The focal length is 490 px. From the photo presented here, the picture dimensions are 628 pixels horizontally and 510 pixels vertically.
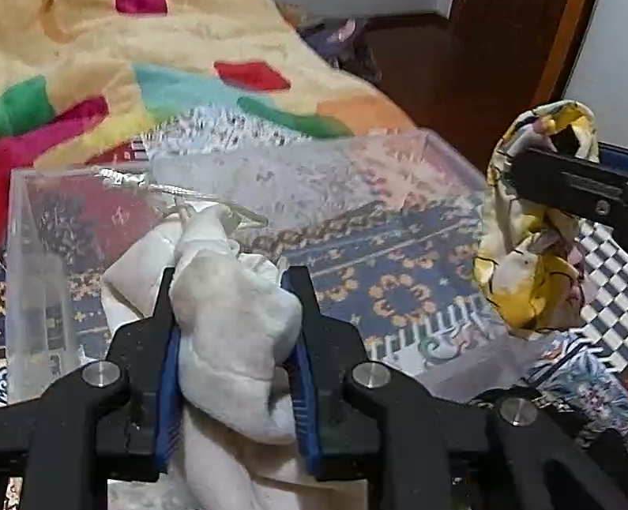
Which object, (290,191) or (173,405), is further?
(290,191)

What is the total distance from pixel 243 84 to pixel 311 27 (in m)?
0.97

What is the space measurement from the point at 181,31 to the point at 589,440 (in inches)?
25.93

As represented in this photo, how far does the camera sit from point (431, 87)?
5.767 feet

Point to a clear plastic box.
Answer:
(49, 251)

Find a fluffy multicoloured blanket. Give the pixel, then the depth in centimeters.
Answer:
(80,46), 53.1 centimeters

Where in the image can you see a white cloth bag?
(238, 346)

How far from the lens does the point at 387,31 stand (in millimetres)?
2068

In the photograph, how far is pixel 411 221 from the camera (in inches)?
13.44

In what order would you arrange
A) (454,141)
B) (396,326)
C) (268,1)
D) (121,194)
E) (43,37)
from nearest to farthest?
(121,194), (396,326), (43,37), (268,1), (454,141)

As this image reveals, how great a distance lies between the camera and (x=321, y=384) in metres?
0.09

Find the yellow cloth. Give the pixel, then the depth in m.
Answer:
(531, 267), 0.168 m

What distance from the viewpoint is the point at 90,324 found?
0.778 ft

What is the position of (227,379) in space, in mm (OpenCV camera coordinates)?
(-16, 24, 89)

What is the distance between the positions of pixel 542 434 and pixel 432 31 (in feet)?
8.02

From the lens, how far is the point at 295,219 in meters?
0.33

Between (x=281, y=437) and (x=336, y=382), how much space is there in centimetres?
1.7

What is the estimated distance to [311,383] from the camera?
0.283ft

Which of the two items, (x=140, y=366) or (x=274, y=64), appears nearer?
(x=140, y=366)

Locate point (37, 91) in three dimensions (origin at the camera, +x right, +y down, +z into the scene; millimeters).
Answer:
(-322, -183, 477)

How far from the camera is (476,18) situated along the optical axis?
2.00 metres
